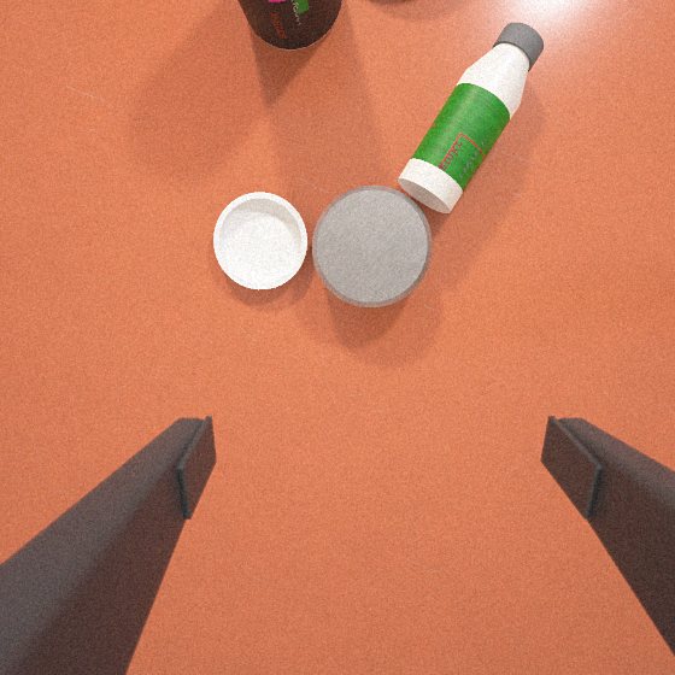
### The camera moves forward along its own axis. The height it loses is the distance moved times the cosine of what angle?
9 degrees

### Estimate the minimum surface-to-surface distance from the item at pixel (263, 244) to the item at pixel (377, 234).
6 millimetres

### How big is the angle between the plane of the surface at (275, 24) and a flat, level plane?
90 degrees

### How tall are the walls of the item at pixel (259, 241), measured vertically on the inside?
9 millimetres

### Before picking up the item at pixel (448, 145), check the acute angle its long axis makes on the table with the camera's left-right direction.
58 degrees

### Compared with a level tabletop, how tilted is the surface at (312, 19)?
90 degrees

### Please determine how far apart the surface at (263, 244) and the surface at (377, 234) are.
95 millimetres

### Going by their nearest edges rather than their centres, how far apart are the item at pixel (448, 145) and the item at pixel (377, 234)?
7 millimetres

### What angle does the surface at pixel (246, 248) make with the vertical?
90 degrees

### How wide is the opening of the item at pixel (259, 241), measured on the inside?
64 millimetres

